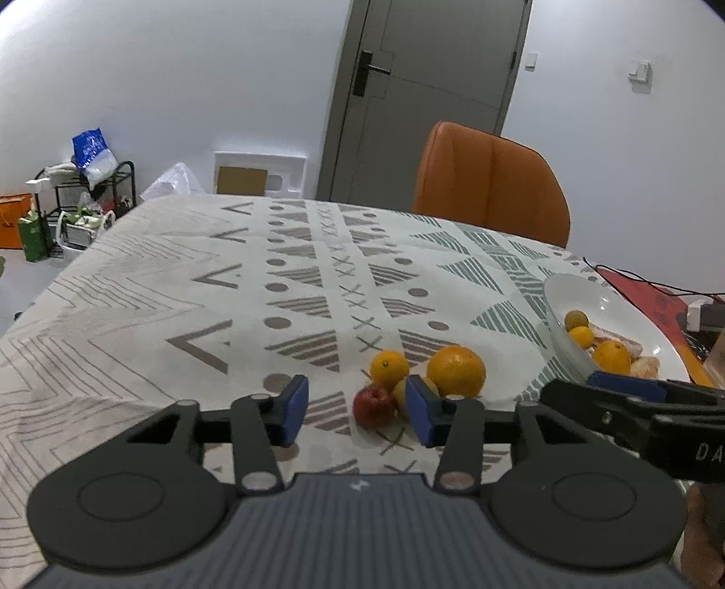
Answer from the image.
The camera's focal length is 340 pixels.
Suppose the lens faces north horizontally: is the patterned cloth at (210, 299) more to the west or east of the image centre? west
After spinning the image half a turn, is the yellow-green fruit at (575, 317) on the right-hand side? no
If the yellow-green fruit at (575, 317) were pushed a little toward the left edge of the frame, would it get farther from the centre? no
